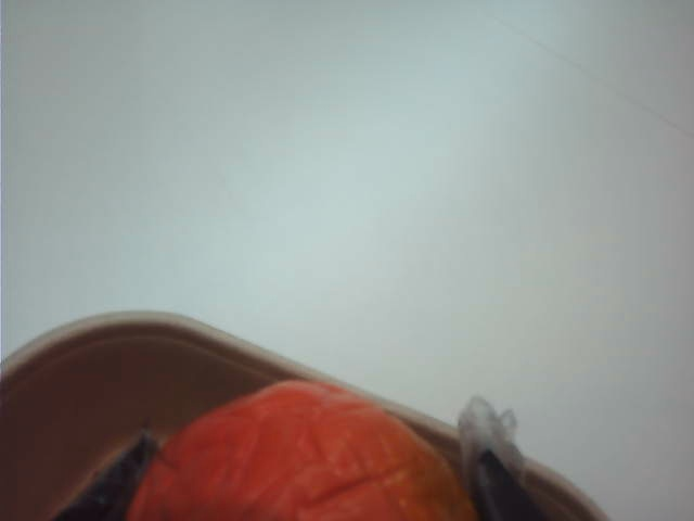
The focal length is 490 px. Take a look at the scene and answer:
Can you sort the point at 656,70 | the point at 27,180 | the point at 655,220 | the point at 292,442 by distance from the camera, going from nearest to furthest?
the point at 292,442 < the point at 27,180 < the point at 655,220 < the point at 656,70

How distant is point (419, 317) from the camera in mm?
227

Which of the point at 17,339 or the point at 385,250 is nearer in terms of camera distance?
the point at 17,339

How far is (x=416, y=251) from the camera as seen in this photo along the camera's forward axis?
25.2 centimetres

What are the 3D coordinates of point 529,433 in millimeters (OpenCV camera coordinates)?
(72, 71, 205)

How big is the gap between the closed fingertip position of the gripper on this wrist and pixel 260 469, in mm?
24

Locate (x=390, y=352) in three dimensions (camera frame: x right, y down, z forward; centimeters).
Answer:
(1.5, 3.9, 21.2)

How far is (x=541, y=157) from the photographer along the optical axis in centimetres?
33.3

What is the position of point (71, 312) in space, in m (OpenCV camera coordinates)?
(-0.108, 0.019, 0.188)

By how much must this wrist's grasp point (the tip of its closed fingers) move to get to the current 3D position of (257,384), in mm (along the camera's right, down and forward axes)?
(-22, 1, 59)

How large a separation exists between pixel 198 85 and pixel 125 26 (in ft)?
0.225

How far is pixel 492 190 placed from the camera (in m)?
0.299

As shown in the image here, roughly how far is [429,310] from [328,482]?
0.165m

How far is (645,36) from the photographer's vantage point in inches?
20.68

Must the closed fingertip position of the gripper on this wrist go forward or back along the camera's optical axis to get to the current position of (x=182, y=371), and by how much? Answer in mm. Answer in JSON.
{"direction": "forward", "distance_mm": 58}

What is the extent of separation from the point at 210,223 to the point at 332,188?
0.225ft

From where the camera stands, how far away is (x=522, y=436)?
203 mm

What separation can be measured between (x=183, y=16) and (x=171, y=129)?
117 millimetres

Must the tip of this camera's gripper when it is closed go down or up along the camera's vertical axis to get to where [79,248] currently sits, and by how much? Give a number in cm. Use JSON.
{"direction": "up", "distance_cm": 4.4}

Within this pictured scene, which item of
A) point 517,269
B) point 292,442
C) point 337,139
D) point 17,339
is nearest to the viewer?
point 292,442

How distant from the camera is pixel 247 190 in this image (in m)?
0.249

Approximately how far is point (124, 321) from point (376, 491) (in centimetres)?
9.9

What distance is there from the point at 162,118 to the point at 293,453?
23.8 cm

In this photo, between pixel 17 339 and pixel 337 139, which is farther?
pixel 337 139

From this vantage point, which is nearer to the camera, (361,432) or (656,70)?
(361,432)

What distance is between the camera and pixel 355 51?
1.175 feet

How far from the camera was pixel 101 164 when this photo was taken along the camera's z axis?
0.236 metres
